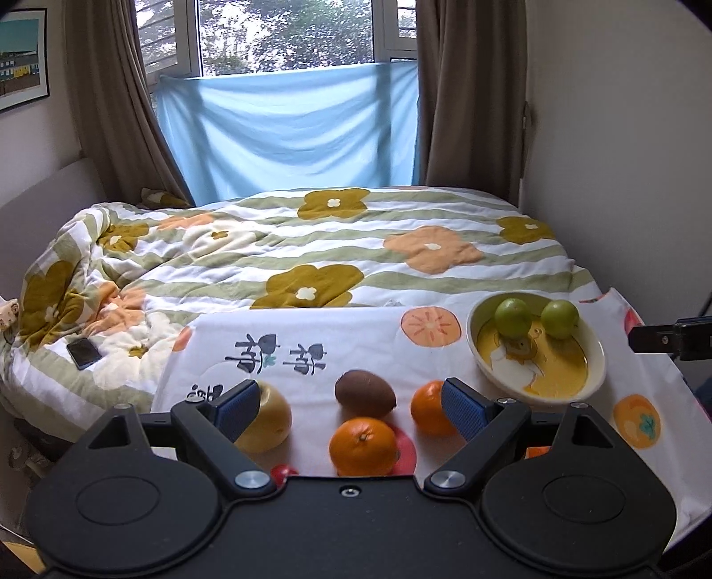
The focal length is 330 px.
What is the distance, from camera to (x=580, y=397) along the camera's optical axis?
29.7cm

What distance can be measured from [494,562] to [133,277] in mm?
1180

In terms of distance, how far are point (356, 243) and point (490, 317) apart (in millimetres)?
631

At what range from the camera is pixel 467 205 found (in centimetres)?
121.3

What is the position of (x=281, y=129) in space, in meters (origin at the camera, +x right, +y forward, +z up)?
(-0.345, 1.443, 0.886)

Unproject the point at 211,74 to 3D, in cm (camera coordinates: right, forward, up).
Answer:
(-69.1, 123.5, 116.5)

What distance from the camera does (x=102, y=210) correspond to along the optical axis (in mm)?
962

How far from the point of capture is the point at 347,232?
3.535ft

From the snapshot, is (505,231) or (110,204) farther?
(110,204)

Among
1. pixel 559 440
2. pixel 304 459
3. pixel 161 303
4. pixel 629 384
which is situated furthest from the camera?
pixel 161 303

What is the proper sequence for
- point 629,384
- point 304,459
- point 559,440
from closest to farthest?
point 559,440
point 304,459
point 629,384

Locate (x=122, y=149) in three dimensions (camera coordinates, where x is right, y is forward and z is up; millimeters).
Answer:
(-1189, 1278, 832)

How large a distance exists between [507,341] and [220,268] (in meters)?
0.84

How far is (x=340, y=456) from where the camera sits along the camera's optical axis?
269 mm

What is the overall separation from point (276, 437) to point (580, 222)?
128.4cm

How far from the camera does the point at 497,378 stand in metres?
0.33

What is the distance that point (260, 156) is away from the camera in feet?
4.97

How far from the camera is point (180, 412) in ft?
0.30

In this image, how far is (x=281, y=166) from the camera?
5.102 feet

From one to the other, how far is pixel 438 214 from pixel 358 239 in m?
0.35

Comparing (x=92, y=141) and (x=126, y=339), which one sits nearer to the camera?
(x=126, y=339)

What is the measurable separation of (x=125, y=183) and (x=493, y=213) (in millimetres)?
1806
